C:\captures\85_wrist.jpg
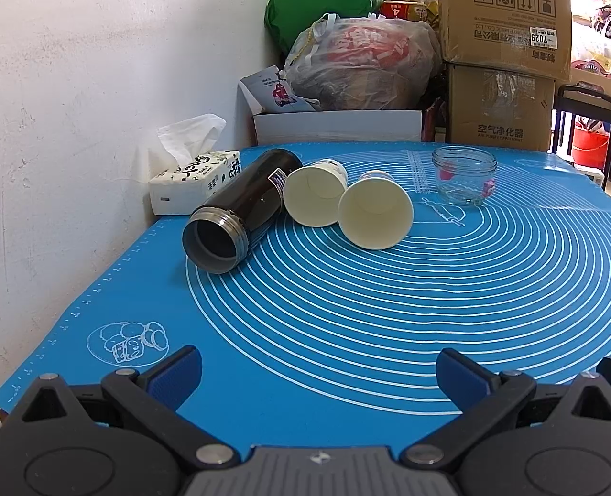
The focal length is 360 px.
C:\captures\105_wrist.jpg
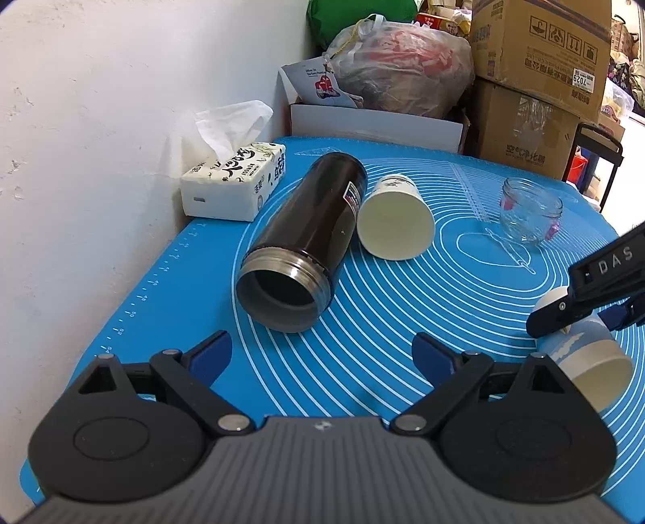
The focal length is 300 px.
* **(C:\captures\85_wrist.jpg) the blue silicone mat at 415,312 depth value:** 255 mm
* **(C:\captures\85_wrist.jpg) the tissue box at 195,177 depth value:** 429 mm
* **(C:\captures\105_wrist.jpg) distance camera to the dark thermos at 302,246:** 185 mm
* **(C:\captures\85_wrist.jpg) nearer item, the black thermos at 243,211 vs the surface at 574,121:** the black thermos at 243,211
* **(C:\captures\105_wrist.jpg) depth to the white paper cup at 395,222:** 252 mm
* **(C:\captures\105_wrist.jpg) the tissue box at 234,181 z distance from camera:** 290 mm
